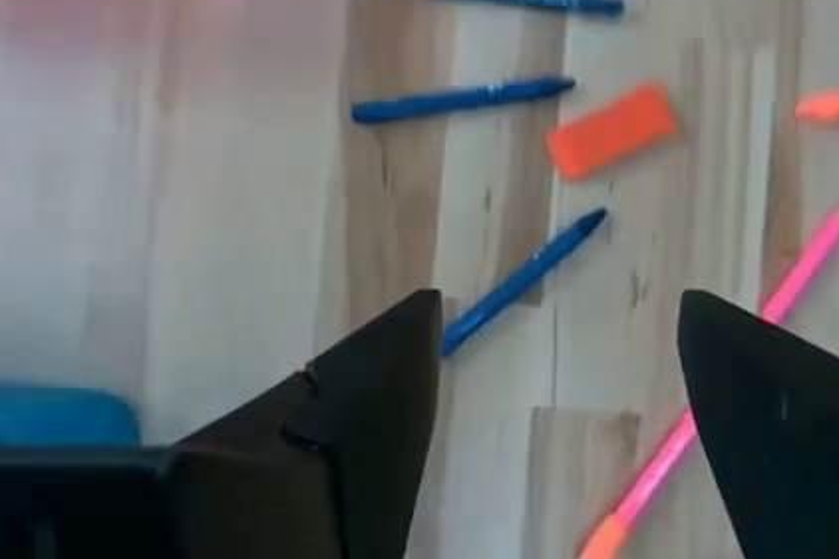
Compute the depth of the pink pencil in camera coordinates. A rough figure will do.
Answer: 26 cm
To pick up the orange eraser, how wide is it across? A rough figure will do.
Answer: 2 cm
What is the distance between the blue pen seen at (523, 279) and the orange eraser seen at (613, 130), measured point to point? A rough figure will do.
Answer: 7 cm
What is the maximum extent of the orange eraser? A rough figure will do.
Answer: 5 cm
